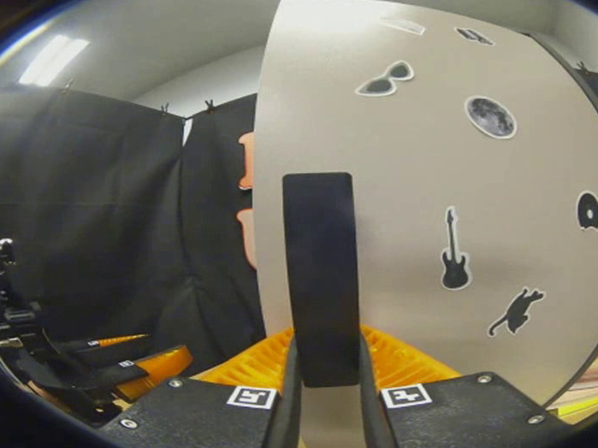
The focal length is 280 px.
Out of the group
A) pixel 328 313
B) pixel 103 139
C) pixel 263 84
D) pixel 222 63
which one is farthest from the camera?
pixel 222 63

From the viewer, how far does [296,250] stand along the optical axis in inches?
4.74

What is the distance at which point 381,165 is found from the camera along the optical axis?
146 millimetres

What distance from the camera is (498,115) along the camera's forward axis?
0.133 m

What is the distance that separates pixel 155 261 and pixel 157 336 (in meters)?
0.274

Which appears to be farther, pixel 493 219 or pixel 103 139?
pixel 103 139

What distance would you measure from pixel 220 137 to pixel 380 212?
2.837 ft

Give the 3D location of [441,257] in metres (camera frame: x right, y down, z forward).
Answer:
(0.081, 0.022, 0.139)

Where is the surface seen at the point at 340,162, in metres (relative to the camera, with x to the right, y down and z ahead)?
(0.023, -0.040, 0.149)

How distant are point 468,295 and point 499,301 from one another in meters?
0.026

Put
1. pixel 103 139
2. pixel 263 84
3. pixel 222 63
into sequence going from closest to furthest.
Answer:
pixel 263 84
pixel 103 139
pixel 222 63

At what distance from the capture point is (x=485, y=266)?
0.134 metres

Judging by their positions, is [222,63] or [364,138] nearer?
[364,138]

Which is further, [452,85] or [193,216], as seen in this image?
[193,216]

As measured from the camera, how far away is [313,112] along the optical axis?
155 mm

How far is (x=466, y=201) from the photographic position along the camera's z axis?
137mm

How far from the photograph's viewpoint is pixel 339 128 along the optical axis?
0.496 ft

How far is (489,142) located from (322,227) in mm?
126

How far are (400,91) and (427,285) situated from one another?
5.40 inches

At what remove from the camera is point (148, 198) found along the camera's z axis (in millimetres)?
815

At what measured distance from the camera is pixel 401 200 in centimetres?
14.4

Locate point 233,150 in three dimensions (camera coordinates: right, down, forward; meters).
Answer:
(-0.222, -0.273, 0.857)

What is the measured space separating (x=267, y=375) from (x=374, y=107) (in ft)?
0.555
